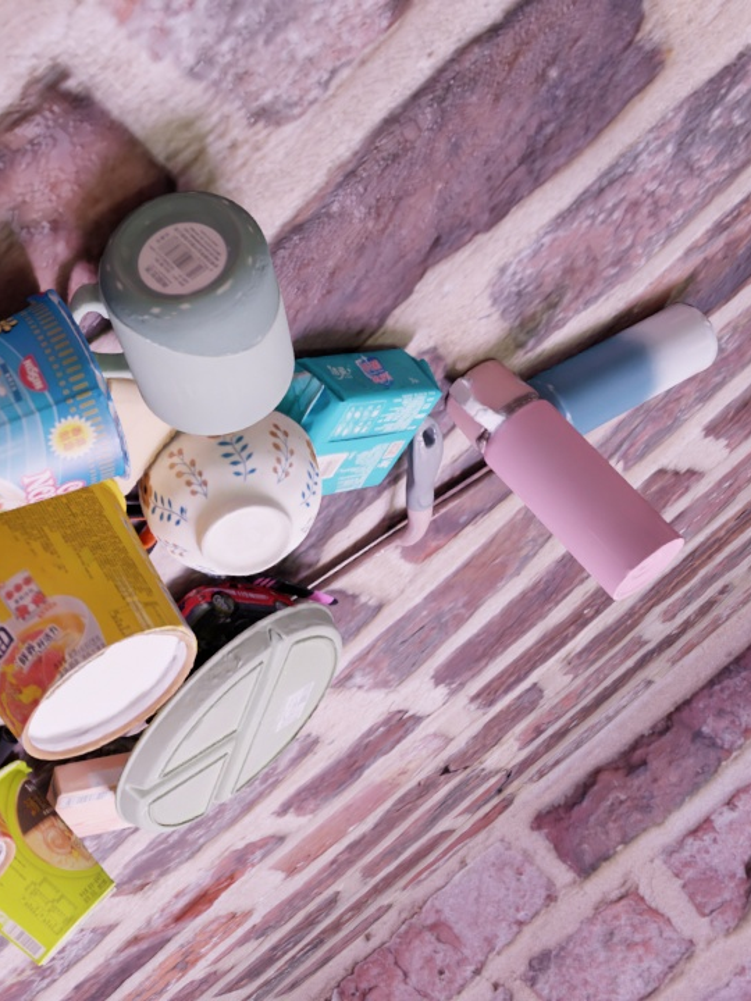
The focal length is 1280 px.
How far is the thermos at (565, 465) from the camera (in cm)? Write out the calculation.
Opposite edges: (464, 374), (656, 577)
Physical size parallel to the image plane ~ 20.5 cm
Size in pixels = sqrt((656 - 464)**2 + (577 - 374)**2) = 279 px
Depth = focal length * physical size / size in pixels = 1280 * 20.5 / 279 = 94.1 cm
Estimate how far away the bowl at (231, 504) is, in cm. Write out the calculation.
Opposite edges: (140, 493), (322, 493)
Physical size parallel to the image plane ~ 11.0 cm
Size in pixels = 322 - 140 = 182 px
Depth = focal length * physical size / size in pixels = 1280 * 11.0 / 182 = 77.4 cm
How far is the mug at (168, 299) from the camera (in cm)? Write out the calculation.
Opposite edges: (189, 191), (189, 434)
Physical size parallel to the image plane ~ 12.0 cm
Size in pixels = 434 - 191 = 243 px
Depth = focal length * physical size / size in pixels = 1280 * 12.0 / 243 = 63.2 cm
